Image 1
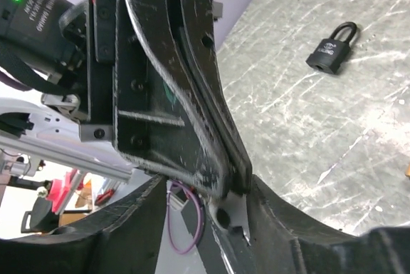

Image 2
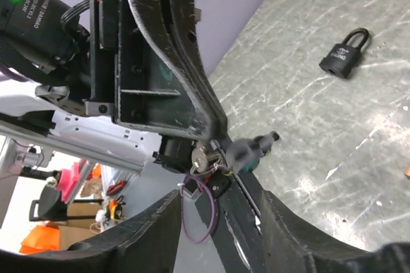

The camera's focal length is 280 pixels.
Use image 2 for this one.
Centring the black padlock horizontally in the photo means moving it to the left.
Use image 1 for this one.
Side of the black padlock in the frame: right.
